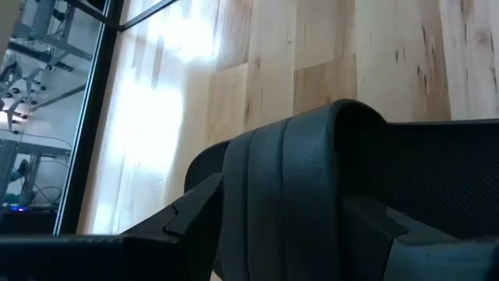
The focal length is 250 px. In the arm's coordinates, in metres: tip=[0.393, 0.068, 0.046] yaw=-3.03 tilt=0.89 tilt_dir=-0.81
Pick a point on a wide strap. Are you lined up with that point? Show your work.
Wide strap: at (312, 179)
Spot straight below the gripper: (274, 186)
Offset right in the image ≈ 0.022 m
Offset up in the image ≈ 0.000 m
Image right, in the arm's axes = (cos(yaw), sin(yaw)) = (cos(-3.03), sin(-3.03)) = (-0.994, -0.111)
Image up, in the arm's axes = (-sin(yaw), cos(yaw)) = (0.111, -0.994)
Move = offset right * image right + offset up * image up = 0.022 * (-0.994, -0.111) + 0.000 * (0.111, -0.994) = (-0.022, -0.002) m
Goal = tip + move = (0.393, 0.068) + (-0.022, -0.002) = (0.371, 0.066) m
Length of the move = sqrt((-0.022)^2 + (-0.002)^2) = 0.022 m
Lined up (within 0.02 m)? 0.022 >= 0.02, so no
